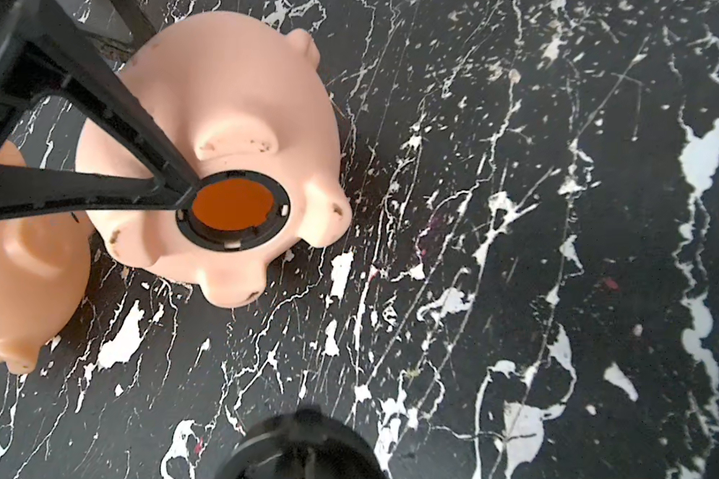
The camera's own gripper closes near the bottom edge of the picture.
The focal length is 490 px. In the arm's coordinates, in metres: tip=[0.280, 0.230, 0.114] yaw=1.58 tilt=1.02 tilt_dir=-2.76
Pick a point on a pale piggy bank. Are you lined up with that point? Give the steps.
Pale piggy bank: at (235, 99)
Where the gripper would land if it went straight down: (311, 477)
Error right in the picture ≈ -0.038 m
Error up in the picture ≈ 0.106 m
Picture right, in the arm's axes = (cos(yaw), sin(yaw)) = (cos(1.58), sin(1.58)) = (-0.009, 1.000)
Picture up, in the arm's axes = (-sin(yaw), cos(yaw)) = (-1.000, -0.009)
Move = error right × picture right + error up × picture up = -0.038 × (-0.009, 1.000) + 0.106 × (-1.000, -0.009) = (-0.106, -0.039) m
Goal = tip + move = (0.280, 0.230) + (-0.106, -0.039) = (0.174, 0.191) m
Length of the move = √((-0.106)² + (-0.039)²) = 0.113 m
Lined up (within 0.02 m)? 0.113 ≥ 0.02, so no
